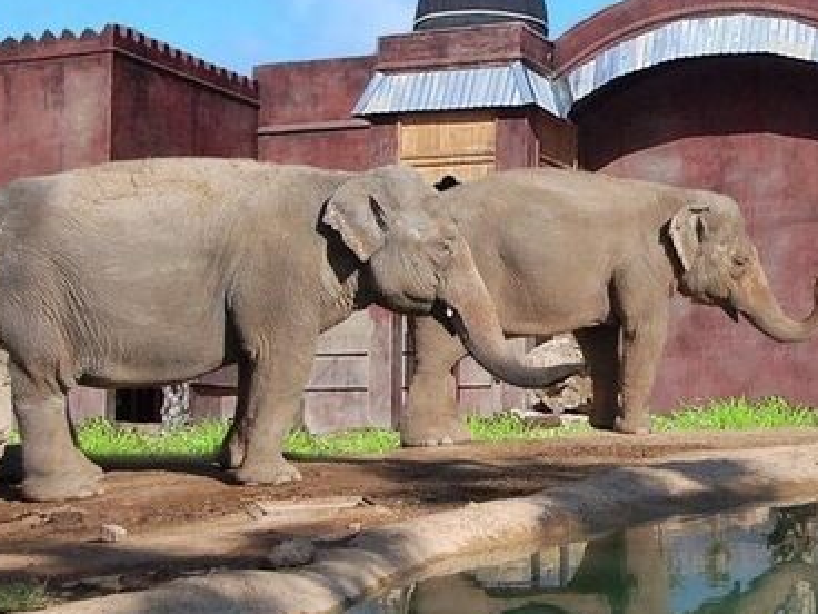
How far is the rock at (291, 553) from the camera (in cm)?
552.3
